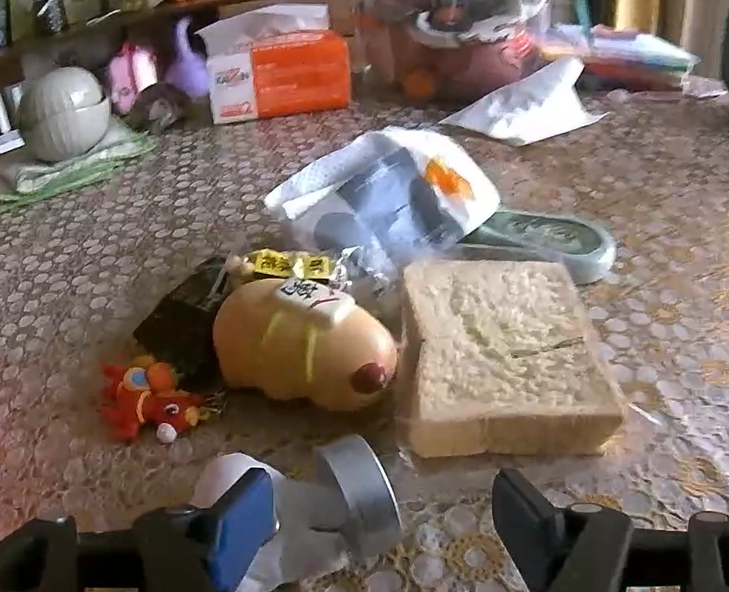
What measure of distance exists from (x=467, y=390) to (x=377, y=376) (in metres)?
0.033

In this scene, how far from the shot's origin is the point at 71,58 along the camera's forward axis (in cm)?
165.2

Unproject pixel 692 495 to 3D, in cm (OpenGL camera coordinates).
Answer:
(12.6, -7.5, -18.6)

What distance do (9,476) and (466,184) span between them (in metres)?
0.268

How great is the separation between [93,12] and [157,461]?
182.4 cm

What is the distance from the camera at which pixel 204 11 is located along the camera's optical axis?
1.507m

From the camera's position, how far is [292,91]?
1.671ft

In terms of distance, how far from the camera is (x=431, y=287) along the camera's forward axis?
257 mm

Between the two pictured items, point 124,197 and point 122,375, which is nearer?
point 122,375

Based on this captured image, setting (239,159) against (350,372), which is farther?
(239,159)

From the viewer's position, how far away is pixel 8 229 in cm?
40.1

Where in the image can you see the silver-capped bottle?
[347, 507]

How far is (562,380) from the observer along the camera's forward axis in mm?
210

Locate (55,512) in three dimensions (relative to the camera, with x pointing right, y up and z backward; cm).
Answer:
(-12.6, -8.4, -19.7)

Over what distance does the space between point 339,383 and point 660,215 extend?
271mm

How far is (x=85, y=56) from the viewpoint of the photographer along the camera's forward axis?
1657mm

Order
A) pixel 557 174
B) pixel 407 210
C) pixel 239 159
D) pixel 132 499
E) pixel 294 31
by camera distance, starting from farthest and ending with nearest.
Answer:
1. pixel 294 31
2. pixel 239 159
3. pixel 557 174
4. pixel 407 210
5. pixel 132 499

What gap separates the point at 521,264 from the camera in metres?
0.270
